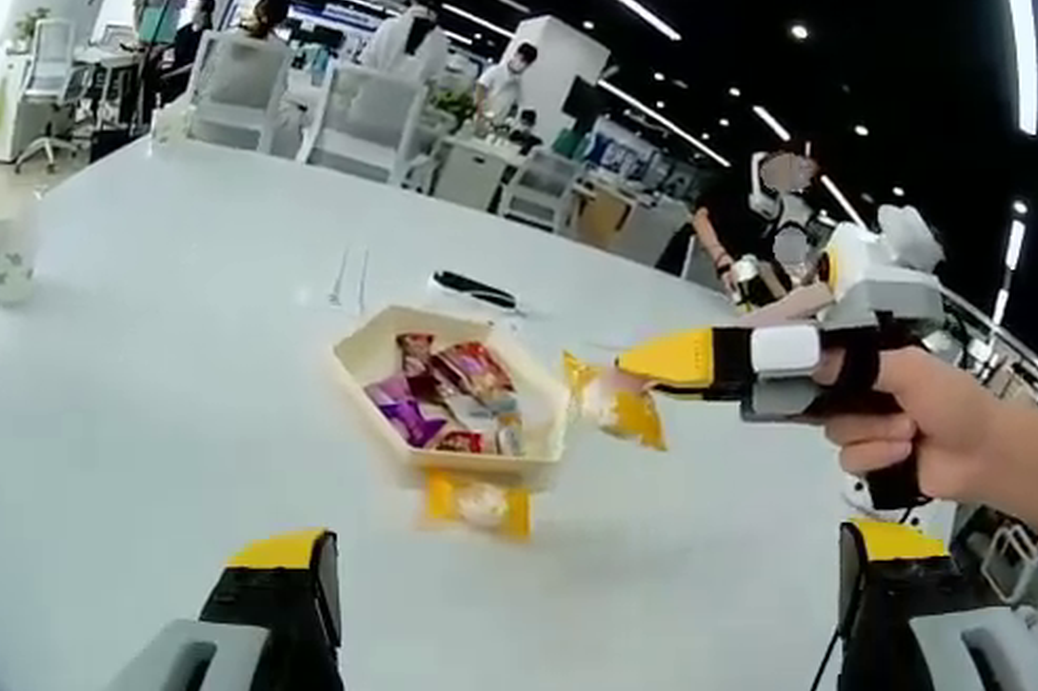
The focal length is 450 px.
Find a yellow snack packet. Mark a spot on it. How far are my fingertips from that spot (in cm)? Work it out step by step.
Where the fingertips would meet: at (572, 495), depth ≈ 12.4 cm
Yellow snack packet: at (611, 397), depth ≈ 21.4 cm
Ahead = object depth - fingertip depth = 21.4 - 12.4 = 9.0 cm
Right of the fingertips ≈ 1.7 cm
Down from the fingertips ≈ -1.5 cm
Straight-line distance = √(ahead² + right² + down²) = √(9.0² + 1.7² + (-1.5)²) = 9.3 cm
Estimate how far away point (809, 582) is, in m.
0.35
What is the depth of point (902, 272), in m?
0.20
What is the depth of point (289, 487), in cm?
22.0
